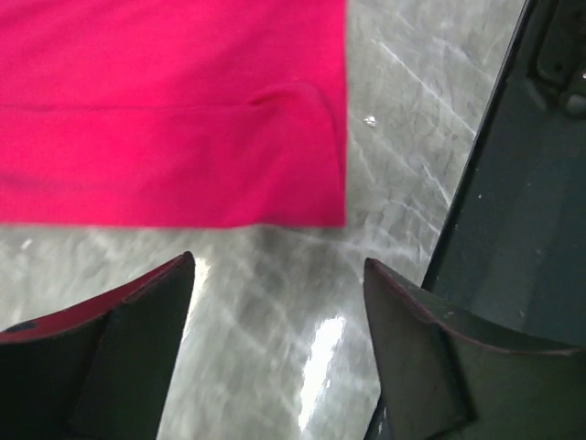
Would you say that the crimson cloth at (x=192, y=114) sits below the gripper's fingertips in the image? no
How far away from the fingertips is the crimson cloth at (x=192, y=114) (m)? 0.136 m
